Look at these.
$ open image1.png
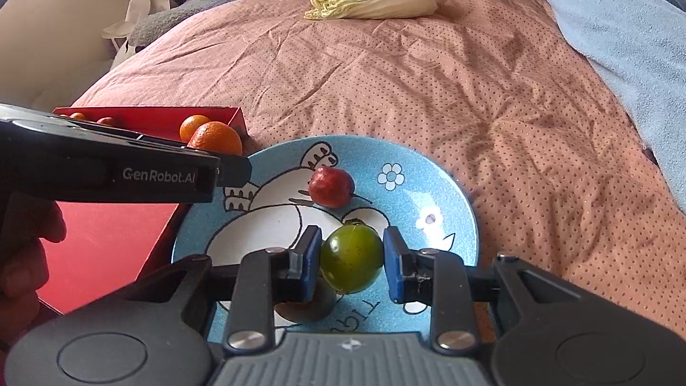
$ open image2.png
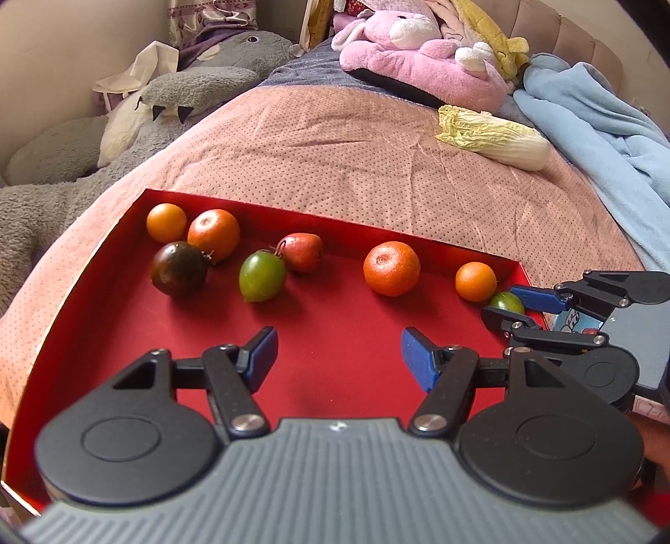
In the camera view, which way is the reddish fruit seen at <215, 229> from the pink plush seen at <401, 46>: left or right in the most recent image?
left

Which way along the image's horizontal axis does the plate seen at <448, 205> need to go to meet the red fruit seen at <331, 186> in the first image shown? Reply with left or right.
left

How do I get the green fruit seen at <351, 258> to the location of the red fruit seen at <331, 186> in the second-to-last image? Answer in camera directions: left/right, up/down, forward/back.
left: 1.5 cm, then up: 1.5 cm, then forward: 12.9 cm

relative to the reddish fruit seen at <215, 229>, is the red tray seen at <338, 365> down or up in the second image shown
down

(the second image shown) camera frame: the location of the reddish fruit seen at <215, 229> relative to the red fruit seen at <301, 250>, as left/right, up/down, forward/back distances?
left: 6.0 cm, then up: 1.4 cm, then back: 1.1 cm

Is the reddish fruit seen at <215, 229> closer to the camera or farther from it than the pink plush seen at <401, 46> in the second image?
closer

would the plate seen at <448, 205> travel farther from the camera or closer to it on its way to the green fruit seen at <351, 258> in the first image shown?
closer

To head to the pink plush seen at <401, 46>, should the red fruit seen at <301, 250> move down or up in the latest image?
up

